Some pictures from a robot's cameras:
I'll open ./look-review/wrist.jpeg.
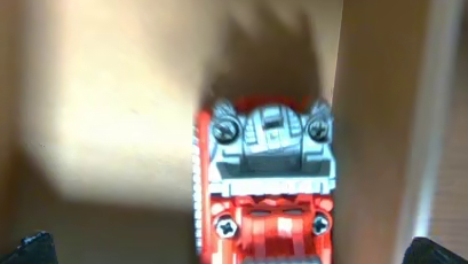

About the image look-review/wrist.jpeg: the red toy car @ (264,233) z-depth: 16 cm
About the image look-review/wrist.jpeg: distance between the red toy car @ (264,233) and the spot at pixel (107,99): 12 cm
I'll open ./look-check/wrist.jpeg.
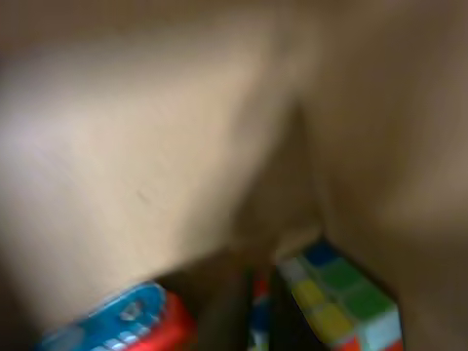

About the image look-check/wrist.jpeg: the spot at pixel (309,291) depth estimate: 15 cm
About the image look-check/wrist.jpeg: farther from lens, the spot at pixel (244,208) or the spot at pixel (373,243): The spot at pixel (244,208)
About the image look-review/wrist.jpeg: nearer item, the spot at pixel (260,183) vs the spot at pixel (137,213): The spot at pixel (260,183)
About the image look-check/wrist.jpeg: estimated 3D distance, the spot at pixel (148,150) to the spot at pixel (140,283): 6 cm
